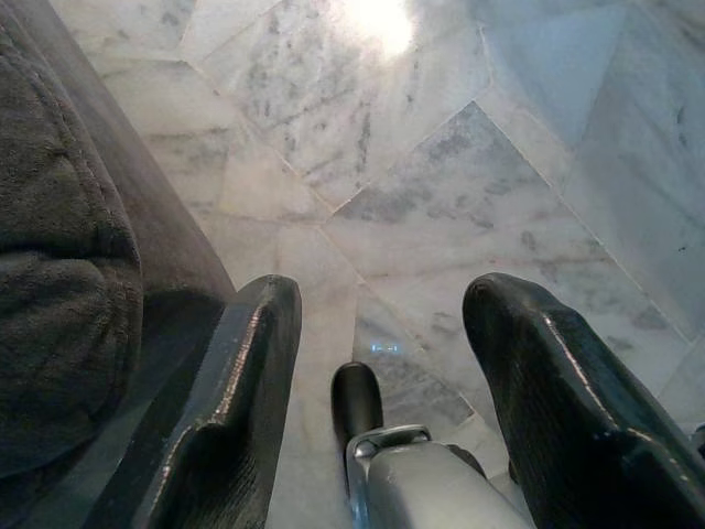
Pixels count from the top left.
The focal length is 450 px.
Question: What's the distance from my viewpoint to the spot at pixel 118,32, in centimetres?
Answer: 69.0 centimetres

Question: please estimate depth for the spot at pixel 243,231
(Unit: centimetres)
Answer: 67.1 centimetres

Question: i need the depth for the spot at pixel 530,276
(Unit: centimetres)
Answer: 68.9 centimetres

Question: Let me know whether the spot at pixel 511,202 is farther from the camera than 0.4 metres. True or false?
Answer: True

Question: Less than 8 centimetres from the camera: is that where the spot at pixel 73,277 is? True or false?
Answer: False

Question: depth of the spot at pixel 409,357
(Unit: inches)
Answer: 26.2 inches

